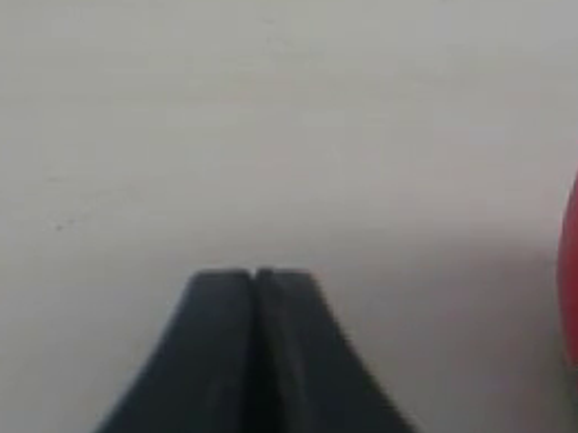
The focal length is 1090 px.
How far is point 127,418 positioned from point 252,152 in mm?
326

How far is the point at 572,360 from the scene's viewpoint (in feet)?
1.03

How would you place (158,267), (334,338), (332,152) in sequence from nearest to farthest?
1. (334,338)
2. (158,267)
3. (332,152)

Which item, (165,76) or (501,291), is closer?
(501,291)

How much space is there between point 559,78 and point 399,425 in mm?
393

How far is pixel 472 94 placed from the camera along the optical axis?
44.8cm

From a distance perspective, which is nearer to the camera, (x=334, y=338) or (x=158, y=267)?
(x=334, y=338)

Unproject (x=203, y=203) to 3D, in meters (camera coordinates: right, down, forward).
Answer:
(-0.030, -0.005, 0.389)

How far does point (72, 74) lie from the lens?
0.44 metres

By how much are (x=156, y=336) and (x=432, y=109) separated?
6.21 inches

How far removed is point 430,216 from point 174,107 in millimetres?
110

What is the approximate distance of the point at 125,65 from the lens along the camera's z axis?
44.7 centimetres

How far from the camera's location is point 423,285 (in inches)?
14.52

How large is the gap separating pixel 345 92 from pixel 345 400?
358 millimetres

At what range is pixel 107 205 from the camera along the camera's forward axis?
385 millimetres

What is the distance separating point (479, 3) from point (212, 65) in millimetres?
136

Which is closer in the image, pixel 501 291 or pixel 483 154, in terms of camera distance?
pixel 501 291

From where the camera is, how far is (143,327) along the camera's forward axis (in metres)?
0.35

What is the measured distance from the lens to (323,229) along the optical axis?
0.38 meters

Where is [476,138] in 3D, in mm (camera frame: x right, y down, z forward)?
(73, -30, 427)

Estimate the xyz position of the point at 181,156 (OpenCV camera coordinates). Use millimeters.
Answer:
(-40, -22, 407)

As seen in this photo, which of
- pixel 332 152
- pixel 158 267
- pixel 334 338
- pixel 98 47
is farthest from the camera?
pixel 98 47

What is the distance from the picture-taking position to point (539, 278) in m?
0.38
